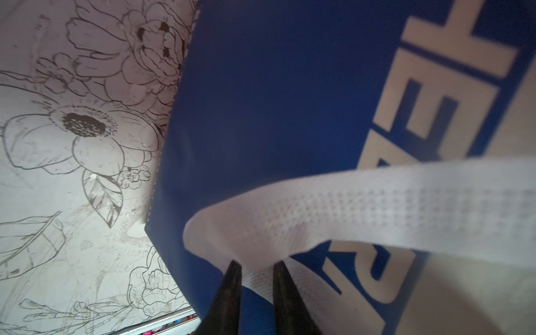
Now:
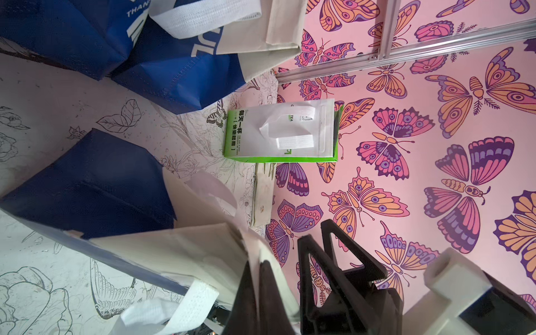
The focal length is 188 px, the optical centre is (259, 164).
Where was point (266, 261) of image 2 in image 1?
moved
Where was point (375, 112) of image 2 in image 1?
out of view
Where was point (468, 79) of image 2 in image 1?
out of view
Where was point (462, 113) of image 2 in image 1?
out of view
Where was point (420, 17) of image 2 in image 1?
out of view
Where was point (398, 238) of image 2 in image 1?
out of view
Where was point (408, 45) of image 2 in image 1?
out of view
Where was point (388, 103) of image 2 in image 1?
out of view
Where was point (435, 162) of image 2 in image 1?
out of view
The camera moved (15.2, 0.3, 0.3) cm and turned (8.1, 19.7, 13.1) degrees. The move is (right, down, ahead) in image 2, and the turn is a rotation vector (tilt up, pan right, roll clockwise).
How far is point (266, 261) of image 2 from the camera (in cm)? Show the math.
In image 1: it moved, so can't triangulate
Depth by eye ≈ 8.8 cm
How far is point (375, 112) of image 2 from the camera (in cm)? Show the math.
In image 1: out of view, so can't triangulate
Depth by eye ≈ 66.1 cm
